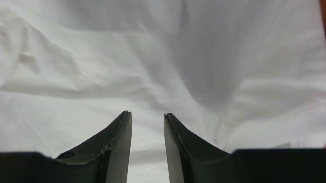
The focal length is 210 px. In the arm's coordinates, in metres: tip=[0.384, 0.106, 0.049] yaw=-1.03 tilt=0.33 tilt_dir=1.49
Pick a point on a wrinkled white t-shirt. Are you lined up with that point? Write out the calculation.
Wrinkled white t-shirt: at (137, 48)
Where the gripper would land: (157, 84)
Error right in the picture ≈ -0.016 m
Error up in the picture ≈ 0.033 m
Picture right, in the arm's axes = (cos(yaw), sin(yaw)) = (cos(-1.03), sin(-1.03)) = (0.515, -0.857)
Picture up, in the arm's axes = (-sin(yaw), cos(yaw)) = (0.857, 0.515)
Move = error right · picture right + error up · picture up = -0.016 · (0.515, -0.857) + 0.033 · (0.857, 0.515) = (0.020, 0.031) m
New position = tip + move = (0.384, 0.106) + (0.020, 0.031) = (0.404, 0.137) m
Distance to move = √(0.020² + 0.031²) = 0.037 m
Lined up (within 0.02 m)? 0.037 ≥ 0.02, so no
